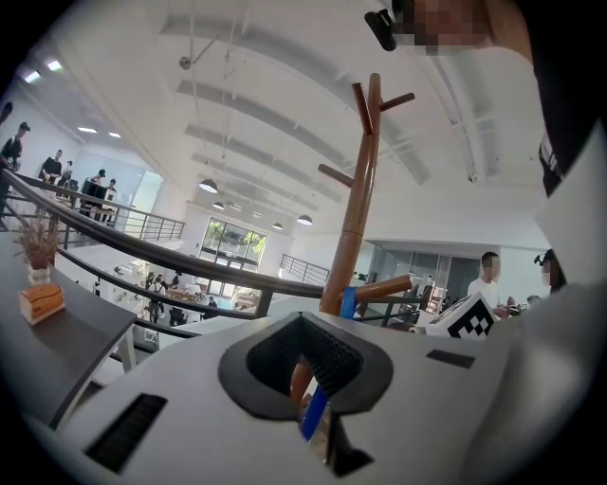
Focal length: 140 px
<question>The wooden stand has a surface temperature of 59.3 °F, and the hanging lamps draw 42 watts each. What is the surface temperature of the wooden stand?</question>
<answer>The wooden stand's surface temperature is 59.3 °F.</answer>
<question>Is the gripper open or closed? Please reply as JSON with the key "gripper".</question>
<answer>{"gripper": "open"}</answer>
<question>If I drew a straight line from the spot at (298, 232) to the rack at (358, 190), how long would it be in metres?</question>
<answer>7.07</answer>
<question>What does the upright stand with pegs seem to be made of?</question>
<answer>It seems to be made of brown wood.</answer>
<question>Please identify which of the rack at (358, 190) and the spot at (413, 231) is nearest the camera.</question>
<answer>rack at (358, 190)</answer>
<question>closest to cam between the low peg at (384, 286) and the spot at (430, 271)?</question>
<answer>low peg at (384, 286)</answer>
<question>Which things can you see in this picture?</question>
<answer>I can see a wooden stand with pegs, a dark railing, a table with dried flowers and an orange object on it, hanging lamps, a large window, a black-and-white patterned marker and several people.</answer>
